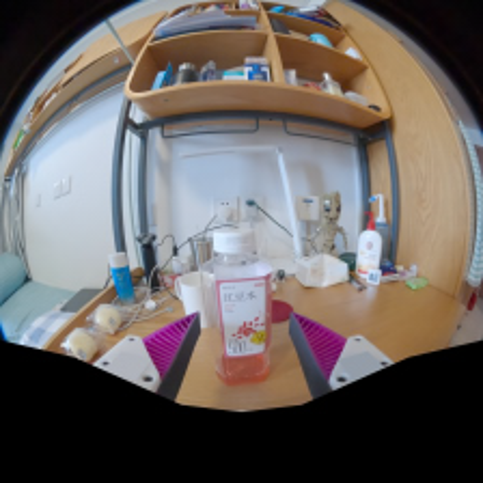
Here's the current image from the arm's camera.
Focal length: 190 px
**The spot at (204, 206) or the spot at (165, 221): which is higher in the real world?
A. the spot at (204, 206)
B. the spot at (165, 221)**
A

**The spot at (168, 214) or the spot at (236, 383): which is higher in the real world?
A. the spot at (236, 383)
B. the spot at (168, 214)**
B

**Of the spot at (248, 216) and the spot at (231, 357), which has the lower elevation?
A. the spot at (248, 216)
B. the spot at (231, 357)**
B

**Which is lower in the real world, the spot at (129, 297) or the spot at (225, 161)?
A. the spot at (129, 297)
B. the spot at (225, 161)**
A

